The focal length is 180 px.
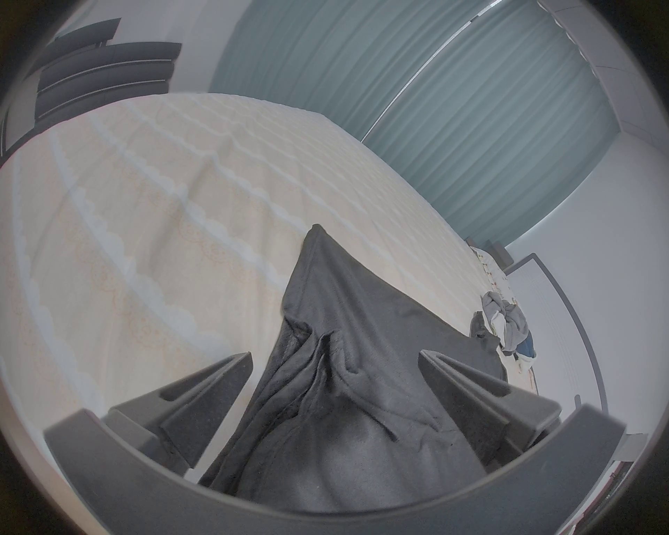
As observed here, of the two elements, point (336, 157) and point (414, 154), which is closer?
point (336, 157)

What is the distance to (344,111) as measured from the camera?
112.7 cm

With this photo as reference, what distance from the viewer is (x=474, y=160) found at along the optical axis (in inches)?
42.11

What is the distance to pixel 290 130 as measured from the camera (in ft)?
1.331

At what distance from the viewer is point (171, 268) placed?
10.3 centimetres

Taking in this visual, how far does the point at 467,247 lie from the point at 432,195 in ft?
1.816

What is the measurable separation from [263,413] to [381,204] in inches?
17.65

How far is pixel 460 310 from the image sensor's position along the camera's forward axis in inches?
14.41

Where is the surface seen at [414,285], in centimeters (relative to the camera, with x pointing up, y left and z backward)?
(-3.0, -13.7, -29.1)

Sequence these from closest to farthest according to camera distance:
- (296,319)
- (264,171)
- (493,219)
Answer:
1. (296,319)
2. (264,171)
3. (493,219)

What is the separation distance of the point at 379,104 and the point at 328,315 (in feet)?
5.141

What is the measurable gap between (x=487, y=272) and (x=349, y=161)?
4.086 ft

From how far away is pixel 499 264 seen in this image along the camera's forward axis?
1326 mm

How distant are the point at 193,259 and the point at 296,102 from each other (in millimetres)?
1726

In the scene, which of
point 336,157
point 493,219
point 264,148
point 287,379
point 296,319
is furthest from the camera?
point 493,219

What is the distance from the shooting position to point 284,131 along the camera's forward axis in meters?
0.376

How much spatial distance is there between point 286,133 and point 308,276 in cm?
40.5

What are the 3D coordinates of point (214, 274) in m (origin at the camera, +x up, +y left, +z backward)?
(-0.006, 0.091, -0.122)

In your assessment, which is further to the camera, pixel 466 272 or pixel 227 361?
pixel 466 272

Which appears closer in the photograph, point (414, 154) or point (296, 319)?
point (296, 319)

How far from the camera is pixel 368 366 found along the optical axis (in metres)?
0.144

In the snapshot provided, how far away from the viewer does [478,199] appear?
4.126ft

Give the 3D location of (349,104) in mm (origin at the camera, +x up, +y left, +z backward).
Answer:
(1243, -122, -1083)
